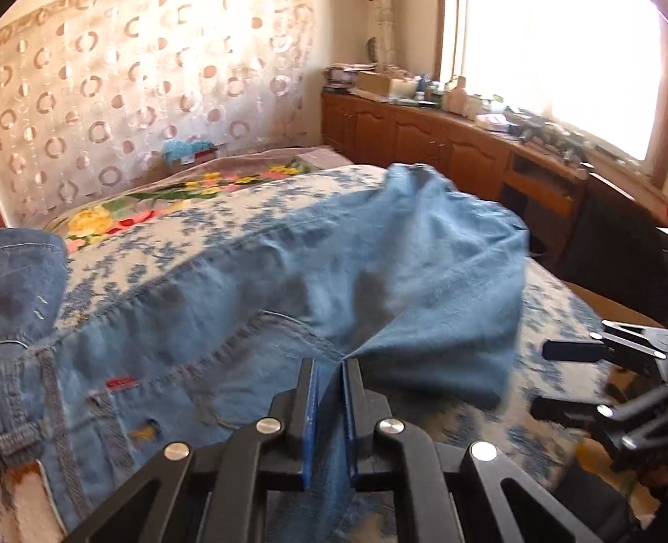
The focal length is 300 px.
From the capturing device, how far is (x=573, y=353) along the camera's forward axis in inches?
6.62

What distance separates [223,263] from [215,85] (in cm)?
193.5

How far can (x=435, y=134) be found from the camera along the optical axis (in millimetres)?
1363

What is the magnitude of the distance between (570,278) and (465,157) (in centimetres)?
81.5

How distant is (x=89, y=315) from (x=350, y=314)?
19.7 centimetres

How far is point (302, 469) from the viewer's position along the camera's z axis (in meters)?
0.06

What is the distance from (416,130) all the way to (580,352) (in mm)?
1552

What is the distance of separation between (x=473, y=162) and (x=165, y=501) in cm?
149.5

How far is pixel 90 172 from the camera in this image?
136.3 cm

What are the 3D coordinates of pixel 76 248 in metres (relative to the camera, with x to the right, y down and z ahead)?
(-0.890, -0.099, 0.752)

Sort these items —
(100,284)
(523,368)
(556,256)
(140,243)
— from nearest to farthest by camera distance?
(523,368), (100,284), (140,243), (556,256)

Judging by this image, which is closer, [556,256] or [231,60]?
[556,256]

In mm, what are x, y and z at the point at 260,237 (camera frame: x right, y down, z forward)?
(-64, -30, 256)

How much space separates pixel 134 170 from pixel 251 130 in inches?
33.12

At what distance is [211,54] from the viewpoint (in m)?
1.42

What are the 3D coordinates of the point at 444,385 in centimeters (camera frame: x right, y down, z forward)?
(5.1, 5.1, 12.3)

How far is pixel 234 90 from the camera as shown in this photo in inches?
65.06

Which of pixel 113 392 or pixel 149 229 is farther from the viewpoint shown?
pixel 149 229

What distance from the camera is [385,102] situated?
1.56 metres

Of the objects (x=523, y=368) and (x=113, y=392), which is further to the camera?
(x=523, y=368)

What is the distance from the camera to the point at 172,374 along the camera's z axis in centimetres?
16.4

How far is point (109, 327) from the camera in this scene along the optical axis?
0.552ft

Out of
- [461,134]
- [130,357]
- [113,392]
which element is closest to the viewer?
[113,392]
